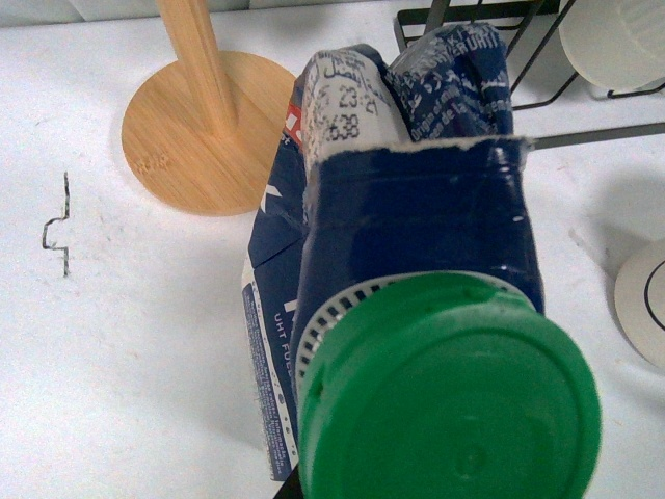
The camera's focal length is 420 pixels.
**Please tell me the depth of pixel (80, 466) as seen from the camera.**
Approximately 8.4 in.

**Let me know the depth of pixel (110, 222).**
About 10.2 in.

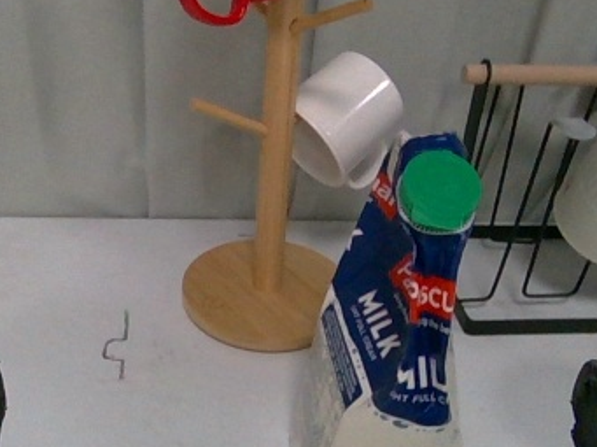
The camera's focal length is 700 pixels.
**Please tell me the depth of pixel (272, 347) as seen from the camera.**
Approximately 18.8 in.

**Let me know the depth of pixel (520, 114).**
About 21.9 in.

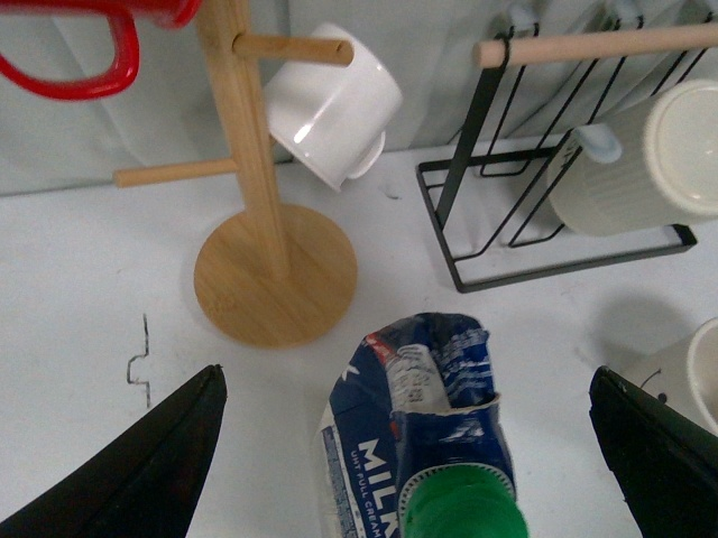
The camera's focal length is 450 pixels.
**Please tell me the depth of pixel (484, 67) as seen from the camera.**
Approximately 9.8 in.

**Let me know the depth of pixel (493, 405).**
About 4.6 in.

